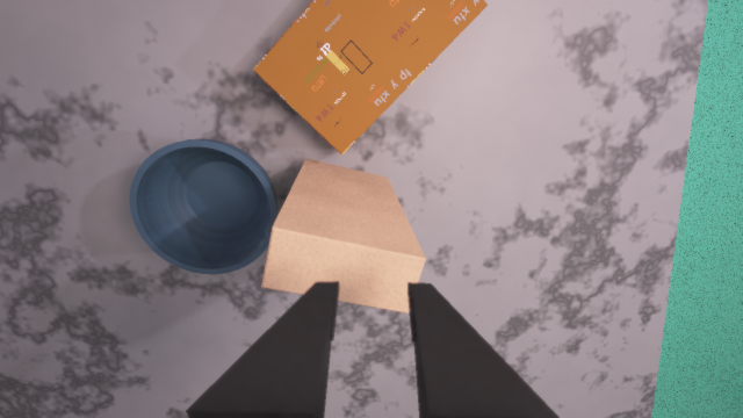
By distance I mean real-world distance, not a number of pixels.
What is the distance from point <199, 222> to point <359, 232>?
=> About 19.1 centimetres
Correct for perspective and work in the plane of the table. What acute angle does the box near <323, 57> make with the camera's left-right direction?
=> About 45°
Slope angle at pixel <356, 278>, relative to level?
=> About 0°
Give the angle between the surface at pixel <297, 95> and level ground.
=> About 0°
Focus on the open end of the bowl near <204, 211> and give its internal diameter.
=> About 9.4 centimetres
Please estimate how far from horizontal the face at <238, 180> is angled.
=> About 0°
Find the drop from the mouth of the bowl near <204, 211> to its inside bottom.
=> About 4.0 centimetres
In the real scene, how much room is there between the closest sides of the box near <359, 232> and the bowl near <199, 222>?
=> About 1.1 centimetres
